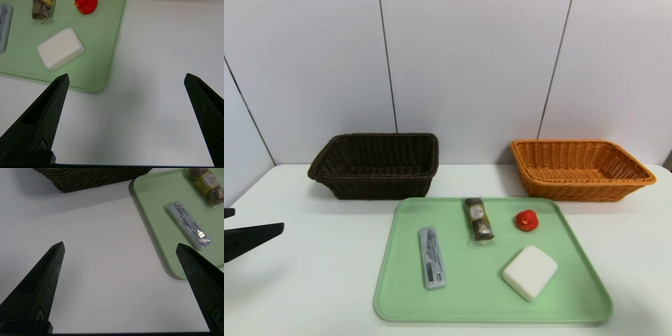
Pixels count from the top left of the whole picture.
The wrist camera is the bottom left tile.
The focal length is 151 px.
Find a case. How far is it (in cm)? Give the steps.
Location: (190, 225)
Edge pixels: (170, 203), (206, 247)
Size in pixels = sqrt((206 - 170)^2 + (247 - 203)^2) = 57 px
Physical size: about 12.5 cm
Distance = focal length * physical size / size in pixels = 151 * 12.5 / 57 = 33.1 cm
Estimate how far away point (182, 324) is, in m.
0.274
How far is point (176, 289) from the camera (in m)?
0.295
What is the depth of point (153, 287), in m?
0.293
